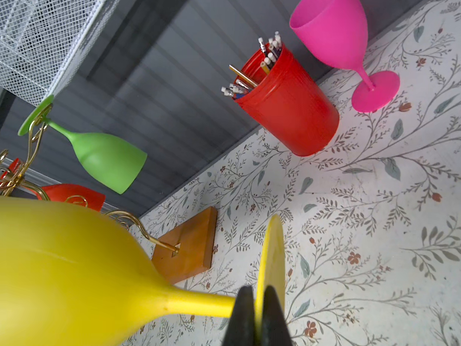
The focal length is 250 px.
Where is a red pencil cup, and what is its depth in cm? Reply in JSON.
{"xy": [289, 106], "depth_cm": 36.7}
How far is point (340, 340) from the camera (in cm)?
26.3
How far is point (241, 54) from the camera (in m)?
0.525
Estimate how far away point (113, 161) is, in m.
0.428
